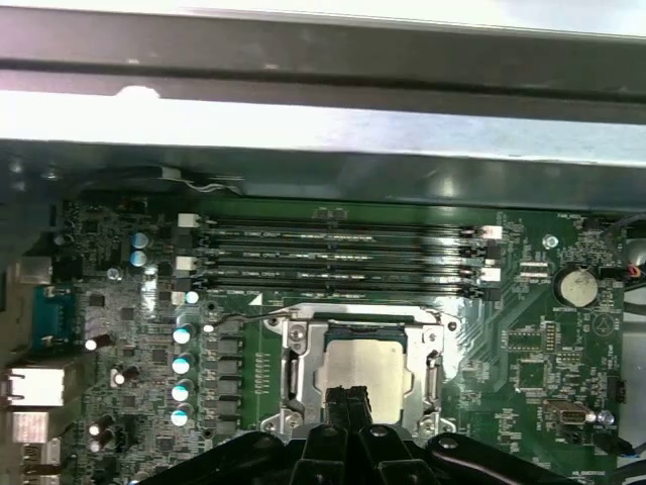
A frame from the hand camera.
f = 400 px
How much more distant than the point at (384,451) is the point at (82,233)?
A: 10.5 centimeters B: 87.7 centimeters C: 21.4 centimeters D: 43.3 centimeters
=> A
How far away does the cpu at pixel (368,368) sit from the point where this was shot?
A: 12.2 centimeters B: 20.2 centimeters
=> B
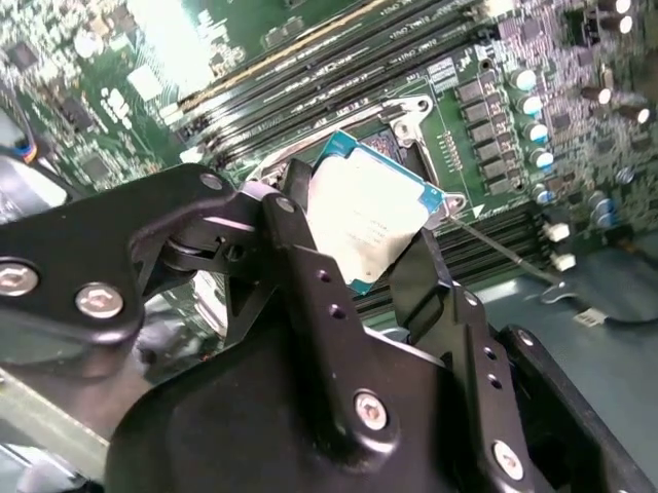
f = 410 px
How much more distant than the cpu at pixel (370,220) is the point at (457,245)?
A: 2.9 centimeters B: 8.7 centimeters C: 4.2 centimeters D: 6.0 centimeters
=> B
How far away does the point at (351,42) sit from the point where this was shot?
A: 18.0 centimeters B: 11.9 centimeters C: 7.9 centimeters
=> A
